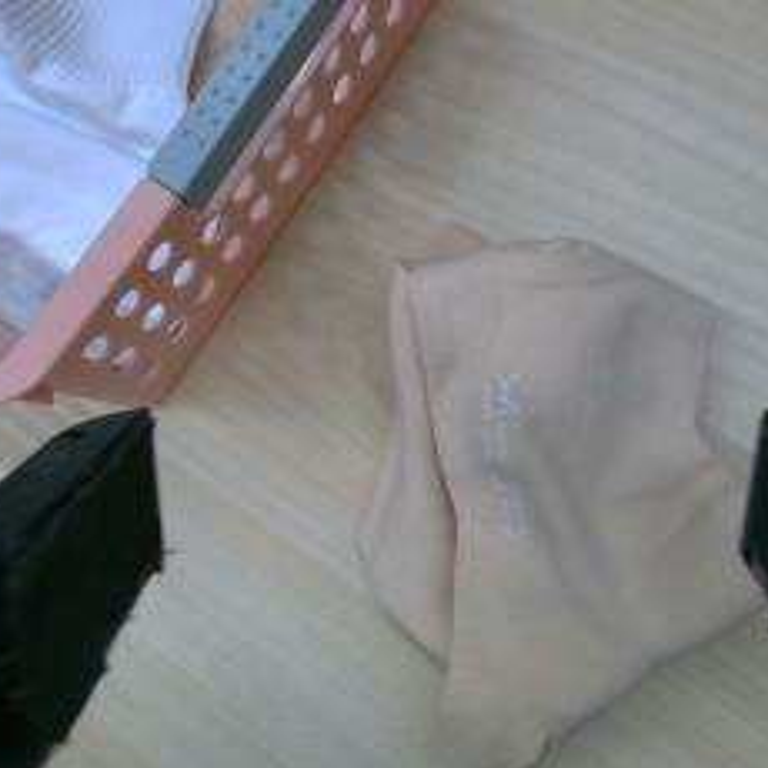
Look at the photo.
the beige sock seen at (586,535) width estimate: 10.9cm.
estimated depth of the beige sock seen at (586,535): 21.3cm.
